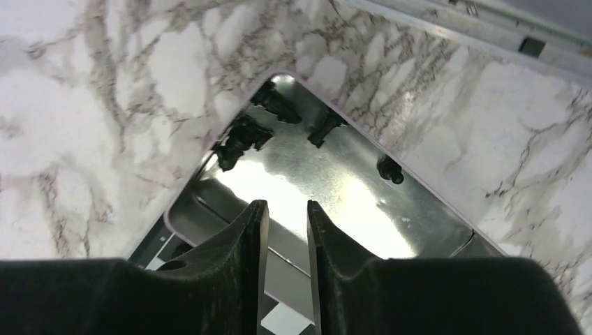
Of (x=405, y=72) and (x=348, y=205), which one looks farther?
(x=348, y=205)

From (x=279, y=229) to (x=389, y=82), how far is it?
0.426 feet

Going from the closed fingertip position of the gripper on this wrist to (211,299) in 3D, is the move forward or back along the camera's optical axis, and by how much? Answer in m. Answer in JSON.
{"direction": "back", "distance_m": 0.092}

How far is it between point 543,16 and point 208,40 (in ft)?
0.782

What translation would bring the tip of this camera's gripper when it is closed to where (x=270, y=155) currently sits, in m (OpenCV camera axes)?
(-0.014, -0.028, 0.064)

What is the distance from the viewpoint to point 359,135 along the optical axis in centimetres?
20.7

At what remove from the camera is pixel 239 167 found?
21.6cm

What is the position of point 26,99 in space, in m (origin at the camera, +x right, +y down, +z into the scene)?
(-0.186, -0.048, 0.205)

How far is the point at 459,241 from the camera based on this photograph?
229 millimetres

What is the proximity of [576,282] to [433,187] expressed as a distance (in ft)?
0.495

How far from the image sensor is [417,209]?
0.731 feet

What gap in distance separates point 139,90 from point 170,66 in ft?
0.089

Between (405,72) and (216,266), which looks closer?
(216,266)

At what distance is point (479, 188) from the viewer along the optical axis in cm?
21.9

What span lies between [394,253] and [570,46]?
0.208 m

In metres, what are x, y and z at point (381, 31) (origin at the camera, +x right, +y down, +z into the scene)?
(0.052, -0.086, 0.188)

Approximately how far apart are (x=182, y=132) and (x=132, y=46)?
0.062 metres

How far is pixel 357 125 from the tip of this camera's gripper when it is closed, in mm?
87

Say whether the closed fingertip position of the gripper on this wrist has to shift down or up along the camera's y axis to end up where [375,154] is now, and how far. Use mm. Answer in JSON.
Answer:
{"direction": "up", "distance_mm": 29}

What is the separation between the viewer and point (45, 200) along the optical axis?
0.228 metres

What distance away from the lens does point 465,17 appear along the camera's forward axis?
0.232 metres

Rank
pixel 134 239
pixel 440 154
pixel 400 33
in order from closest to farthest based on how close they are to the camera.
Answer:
pixel 400 33 → pixel 440 154 → pixel 134 239

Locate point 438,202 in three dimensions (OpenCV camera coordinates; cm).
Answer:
(10.3, 2.5, 22.1)

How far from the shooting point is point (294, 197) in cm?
22.1

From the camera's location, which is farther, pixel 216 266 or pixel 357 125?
pixel 357 125

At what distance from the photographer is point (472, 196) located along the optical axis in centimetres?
22.1

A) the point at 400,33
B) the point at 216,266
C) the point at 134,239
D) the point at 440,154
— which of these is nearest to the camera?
the point at 216,266
